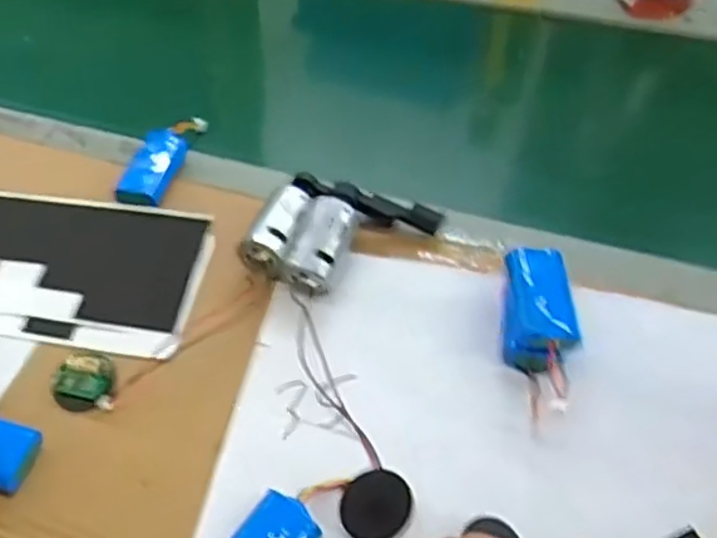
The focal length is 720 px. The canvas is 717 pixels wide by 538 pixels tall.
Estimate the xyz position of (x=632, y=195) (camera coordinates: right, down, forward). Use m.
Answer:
(0.311, -0.086, 0.873)

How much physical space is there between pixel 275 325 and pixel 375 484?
0.416ft

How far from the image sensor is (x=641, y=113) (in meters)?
0.825

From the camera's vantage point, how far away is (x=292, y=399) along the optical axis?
1.426 ft

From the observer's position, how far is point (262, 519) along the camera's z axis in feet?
1.232

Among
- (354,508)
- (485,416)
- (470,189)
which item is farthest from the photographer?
(470,189)

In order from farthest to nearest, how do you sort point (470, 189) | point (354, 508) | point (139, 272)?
point (470, 189)
point (139, 272)
point (354, 508)

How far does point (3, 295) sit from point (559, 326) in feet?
1.175

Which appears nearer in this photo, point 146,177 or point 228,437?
point 228,437

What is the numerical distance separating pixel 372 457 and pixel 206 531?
9.9cm

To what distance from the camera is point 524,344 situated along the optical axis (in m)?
0.445

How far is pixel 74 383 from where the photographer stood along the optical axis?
426 mm

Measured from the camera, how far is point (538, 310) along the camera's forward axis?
45.2cm

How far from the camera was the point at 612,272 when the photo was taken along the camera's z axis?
539 millimetres

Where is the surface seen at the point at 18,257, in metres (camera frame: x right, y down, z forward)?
(-0.243, -0.008, 0.494)

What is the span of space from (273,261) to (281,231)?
23mm

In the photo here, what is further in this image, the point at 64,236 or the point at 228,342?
the point at 64,236

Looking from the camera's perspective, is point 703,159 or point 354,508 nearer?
point 354,508

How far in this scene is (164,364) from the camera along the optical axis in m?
0.437

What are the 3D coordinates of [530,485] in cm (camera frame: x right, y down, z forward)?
(9.2, 11.8, 41.5)

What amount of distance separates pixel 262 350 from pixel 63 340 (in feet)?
0.426

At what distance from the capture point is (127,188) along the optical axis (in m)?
0.524

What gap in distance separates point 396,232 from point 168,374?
0.630 ft
